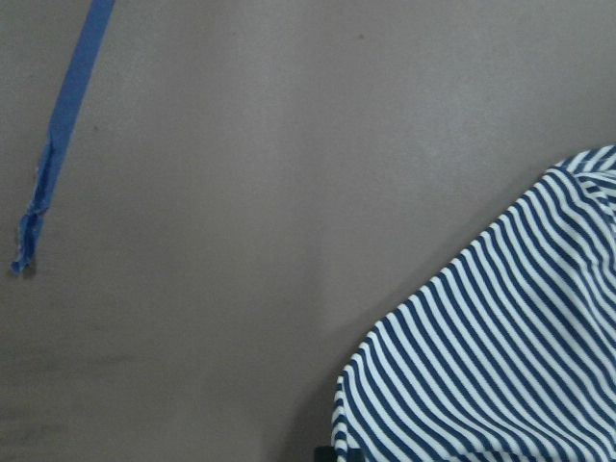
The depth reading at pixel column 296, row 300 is 0.19 metres.
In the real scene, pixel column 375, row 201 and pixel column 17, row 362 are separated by 0.16 metres, point to point.
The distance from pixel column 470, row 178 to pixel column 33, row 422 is 0.21 metres.
